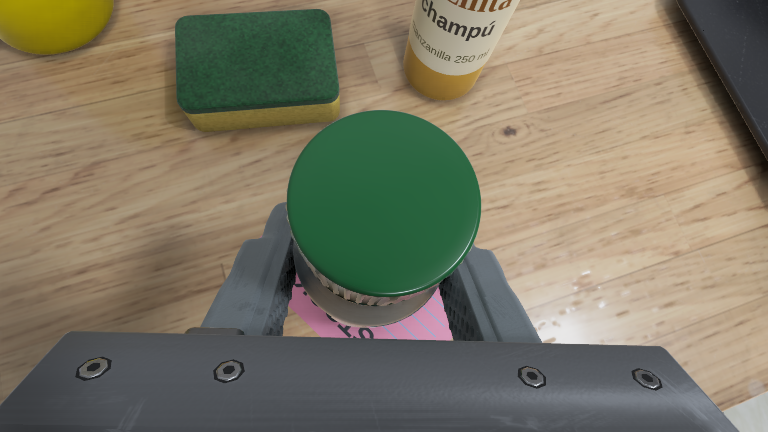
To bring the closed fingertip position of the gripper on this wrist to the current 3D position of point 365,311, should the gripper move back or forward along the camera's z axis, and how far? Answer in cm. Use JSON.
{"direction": "back", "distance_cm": 4.6}

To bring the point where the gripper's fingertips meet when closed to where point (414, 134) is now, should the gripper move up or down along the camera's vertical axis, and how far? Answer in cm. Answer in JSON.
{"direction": "up", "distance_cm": 2.2}

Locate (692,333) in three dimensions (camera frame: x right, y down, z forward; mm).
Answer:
(197, 75, 265)

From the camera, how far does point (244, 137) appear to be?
0.272 metres

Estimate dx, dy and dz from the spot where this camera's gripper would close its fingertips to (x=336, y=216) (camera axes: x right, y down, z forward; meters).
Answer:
(-0.003, -0.005, -0.082)

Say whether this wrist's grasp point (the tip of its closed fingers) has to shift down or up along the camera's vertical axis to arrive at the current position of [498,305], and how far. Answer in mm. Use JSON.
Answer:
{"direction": "down", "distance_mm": 18}

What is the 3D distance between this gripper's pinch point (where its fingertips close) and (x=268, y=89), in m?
0.131

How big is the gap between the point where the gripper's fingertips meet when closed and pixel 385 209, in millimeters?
82

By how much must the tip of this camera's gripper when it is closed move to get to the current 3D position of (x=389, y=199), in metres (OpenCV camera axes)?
(0.007, -0.008, -0.080)

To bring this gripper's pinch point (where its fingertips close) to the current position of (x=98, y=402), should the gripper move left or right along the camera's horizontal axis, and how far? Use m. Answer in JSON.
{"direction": "left", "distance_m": 0.035}

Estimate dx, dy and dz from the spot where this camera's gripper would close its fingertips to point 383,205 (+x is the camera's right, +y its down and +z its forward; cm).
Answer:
(0.6, -0.7, -8.1)

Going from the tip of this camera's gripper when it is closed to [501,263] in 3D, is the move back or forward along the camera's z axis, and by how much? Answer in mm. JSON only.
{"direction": "forward", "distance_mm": 102}

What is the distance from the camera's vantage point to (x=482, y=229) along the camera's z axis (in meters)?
0.270

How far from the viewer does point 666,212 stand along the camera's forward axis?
11.25 inches

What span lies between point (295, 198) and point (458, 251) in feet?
0.111

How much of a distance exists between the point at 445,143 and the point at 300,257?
0.191 feet

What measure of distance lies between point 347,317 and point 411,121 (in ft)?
0.211

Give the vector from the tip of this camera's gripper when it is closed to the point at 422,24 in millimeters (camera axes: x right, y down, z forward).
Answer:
(28, -114, 72)

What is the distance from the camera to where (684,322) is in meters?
0.266

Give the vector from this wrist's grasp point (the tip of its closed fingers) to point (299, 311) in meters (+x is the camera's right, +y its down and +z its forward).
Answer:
(-0.044, 0.051, 0.082)
